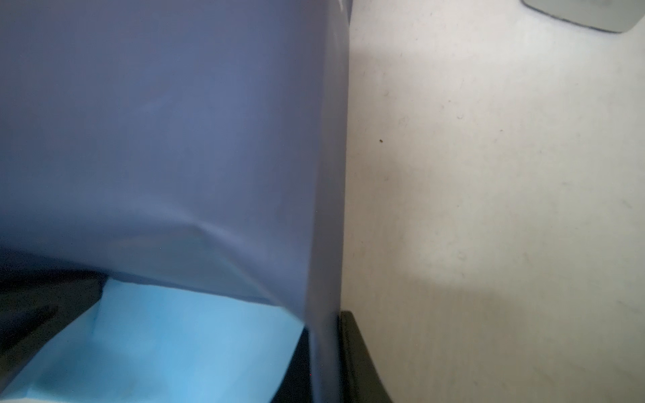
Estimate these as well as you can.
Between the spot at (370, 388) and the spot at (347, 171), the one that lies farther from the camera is the spot at (347, 171).
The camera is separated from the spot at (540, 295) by 9 cm.
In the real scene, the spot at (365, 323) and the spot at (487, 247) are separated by 6 cm, point to point.
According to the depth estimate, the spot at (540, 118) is 11 cm from the camera.
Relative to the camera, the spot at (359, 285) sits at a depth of 10 cm.
